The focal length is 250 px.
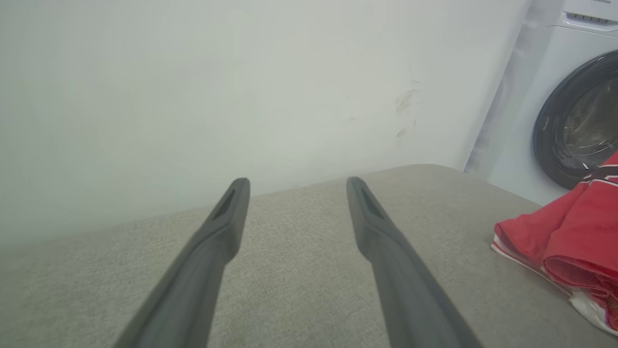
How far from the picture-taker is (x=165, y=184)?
433mm

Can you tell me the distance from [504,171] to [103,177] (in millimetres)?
1149

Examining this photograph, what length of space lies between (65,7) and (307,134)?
0.42m

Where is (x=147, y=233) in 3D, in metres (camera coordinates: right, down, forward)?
(-0.187, 0.068, 0.282)

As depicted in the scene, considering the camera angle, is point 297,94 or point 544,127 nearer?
point 297,94

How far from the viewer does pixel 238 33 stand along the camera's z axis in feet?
1.31

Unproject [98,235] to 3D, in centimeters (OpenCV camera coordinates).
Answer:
(-24.3, 7.1, 27.8)

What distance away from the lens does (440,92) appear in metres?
0.73

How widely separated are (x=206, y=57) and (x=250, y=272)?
0.34 meters

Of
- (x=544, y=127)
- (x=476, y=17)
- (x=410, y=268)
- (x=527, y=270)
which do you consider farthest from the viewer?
(x=544, y=127)

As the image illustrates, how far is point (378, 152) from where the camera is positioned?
27.27 inches

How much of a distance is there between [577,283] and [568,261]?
0.113ft

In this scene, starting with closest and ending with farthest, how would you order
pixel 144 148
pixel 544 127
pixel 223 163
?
1. pixel 144 148
2. pixel 223 163
3. pixel 544 127

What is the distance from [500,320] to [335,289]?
14.7cm

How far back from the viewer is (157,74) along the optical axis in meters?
0.36

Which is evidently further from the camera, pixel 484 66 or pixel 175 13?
pixel 484 66

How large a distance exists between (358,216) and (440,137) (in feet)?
2.80

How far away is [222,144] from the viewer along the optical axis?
0.46 m

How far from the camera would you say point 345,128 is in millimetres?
598

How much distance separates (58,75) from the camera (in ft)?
1.00

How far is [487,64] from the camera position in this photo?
0.78 m

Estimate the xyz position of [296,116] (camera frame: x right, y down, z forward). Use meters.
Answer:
(-0.027, -0.123, 0.516)

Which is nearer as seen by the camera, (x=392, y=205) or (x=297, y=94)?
(x=392, y=205)
